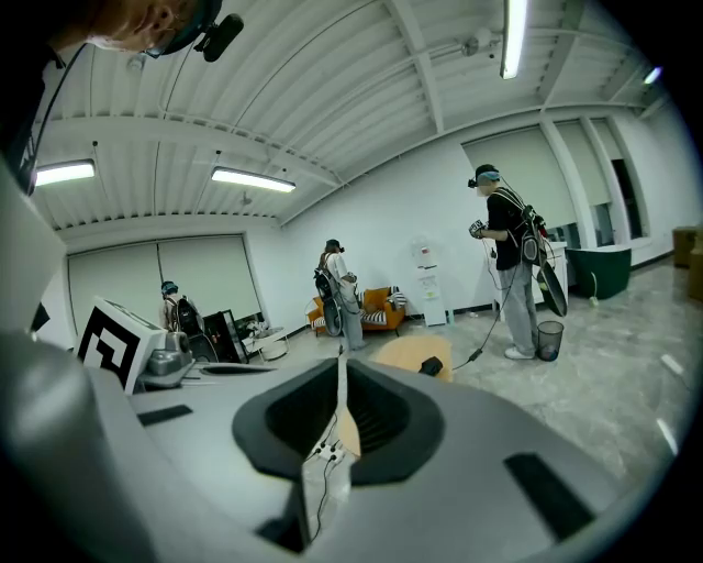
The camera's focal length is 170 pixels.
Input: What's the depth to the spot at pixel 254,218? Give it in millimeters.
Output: The spot at pixel 254,218 appears at a camera distance of 3126 millimeters.
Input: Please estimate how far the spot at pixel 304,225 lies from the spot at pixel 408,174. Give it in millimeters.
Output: As the crow flies, the spot at pixel 304,225 to the spot at pixel 408,174 is 2208 millimeters.
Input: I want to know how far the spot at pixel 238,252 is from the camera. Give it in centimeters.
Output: The distance from the camera to the spot at pixel 238,252 is 297.9 centimeters.
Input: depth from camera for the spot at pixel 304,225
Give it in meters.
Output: The spot at pixel 304,225 lies at roughly 3.370 meters from the camera.
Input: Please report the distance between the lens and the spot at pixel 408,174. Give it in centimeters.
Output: The spot at pixel 408,174 sits 216.7 centimeters from the camera.
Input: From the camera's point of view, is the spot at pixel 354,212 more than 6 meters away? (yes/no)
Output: no
